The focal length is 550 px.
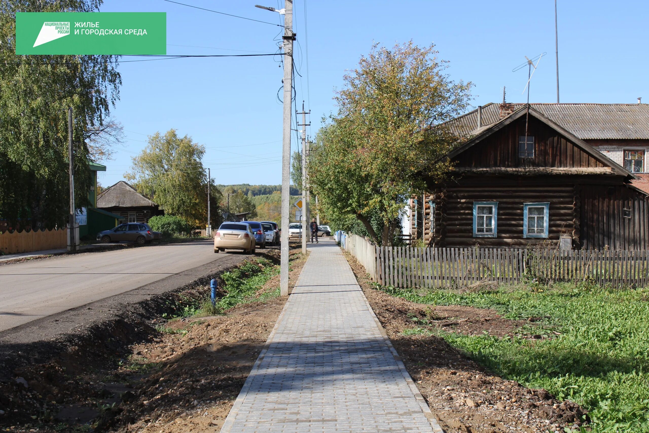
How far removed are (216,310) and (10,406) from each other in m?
5.94

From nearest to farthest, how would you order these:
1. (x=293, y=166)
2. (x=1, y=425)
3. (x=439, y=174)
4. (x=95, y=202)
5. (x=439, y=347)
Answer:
(x=1, y=425), (x=439, y=347), (x=439, y=174), (x=95, y=202), (x=293, y=166)

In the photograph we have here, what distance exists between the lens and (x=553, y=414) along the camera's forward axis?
5.06 metres

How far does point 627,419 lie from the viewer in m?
5.22

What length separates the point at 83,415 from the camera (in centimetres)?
614

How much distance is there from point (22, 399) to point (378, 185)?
1652cm

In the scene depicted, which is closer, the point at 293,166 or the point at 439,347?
the point at 439,347

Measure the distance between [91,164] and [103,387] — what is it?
137 ft

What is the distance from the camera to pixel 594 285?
605 inches

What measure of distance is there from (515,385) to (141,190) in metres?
68.9

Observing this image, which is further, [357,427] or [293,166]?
[293,166]

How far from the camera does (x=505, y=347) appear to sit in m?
8.23

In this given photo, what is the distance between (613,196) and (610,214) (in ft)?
2.27

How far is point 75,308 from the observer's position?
10922mm

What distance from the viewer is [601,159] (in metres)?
21.3

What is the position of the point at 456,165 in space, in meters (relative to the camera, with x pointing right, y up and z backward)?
(5.20, 2.00, -21.66)

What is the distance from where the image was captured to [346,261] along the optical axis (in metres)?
24.0

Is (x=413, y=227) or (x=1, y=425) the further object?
(x=413, y=227)

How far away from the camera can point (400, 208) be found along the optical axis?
20969mm

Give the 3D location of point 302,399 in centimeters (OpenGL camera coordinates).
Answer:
(-21, -178, -536)

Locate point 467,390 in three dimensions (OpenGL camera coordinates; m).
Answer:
(1.47, -1.79, -5.68)

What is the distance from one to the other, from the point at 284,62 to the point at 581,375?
9.69 meters

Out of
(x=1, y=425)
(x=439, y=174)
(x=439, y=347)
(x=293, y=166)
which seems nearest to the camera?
(x=1, y=425)
